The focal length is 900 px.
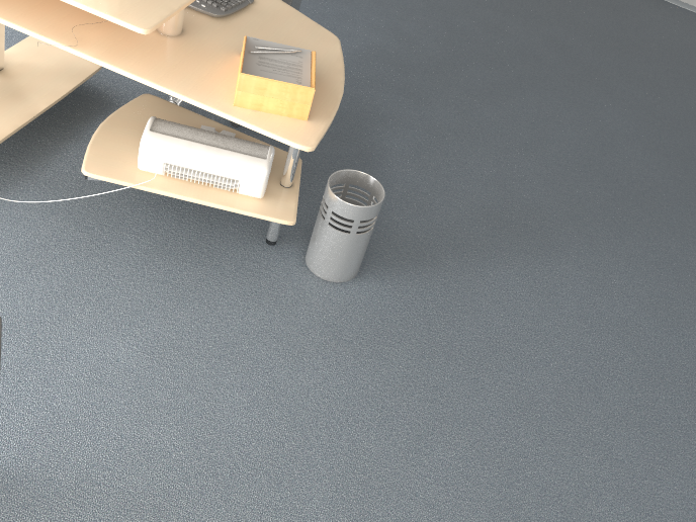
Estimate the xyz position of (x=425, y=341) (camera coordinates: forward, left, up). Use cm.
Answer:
(320, -28, -29)

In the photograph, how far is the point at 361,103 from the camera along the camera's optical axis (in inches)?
169

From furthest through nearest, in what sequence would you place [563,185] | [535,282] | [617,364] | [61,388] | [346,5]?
[346,5] → [563,185] → [535,282] → [617,364] → [61,388]

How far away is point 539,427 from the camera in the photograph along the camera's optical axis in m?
3.03

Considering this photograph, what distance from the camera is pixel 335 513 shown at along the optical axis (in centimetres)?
261

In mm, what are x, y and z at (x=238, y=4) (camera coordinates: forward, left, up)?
(3106, 382, 893)

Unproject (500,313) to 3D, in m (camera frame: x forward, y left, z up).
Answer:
(3.41, -0.58, -0.20)

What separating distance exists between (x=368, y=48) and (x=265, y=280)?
6.38 ft

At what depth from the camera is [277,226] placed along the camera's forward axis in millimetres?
3313

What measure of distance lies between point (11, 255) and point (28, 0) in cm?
83

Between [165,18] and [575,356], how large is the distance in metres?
1.89

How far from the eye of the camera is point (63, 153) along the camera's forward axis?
347 cm

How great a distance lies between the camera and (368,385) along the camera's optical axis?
9.80 feet

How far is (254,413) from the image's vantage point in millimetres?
2795

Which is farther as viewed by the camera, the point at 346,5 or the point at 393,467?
the point at 346,5

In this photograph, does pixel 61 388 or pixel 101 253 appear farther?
pixel 101 253

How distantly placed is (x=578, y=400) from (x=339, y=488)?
99 cm

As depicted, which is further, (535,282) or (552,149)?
(552,149)

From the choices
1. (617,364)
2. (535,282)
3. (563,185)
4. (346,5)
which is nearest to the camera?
(617,364)

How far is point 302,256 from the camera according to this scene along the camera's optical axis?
3.37m

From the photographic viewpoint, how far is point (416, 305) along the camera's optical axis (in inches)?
131

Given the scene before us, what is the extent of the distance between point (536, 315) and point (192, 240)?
4.38 feet

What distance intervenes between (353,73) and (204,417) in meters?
2.28
